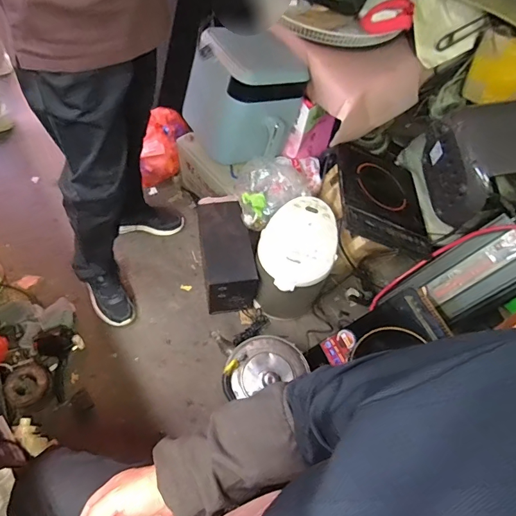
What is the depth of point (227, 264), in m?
1.182
